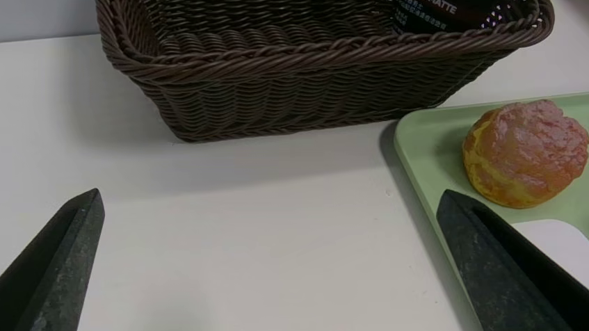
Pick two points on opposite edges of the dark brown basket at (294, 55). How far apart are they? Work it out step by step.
True span ≈ 25.8 cm
Edges: (106, 54), (507, 54)
Span in the image = 507 - 106 = 401 px
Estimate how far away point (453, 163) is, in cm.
33.9
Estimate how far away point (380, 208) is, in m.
0.319
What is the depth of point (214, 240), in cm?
30.4
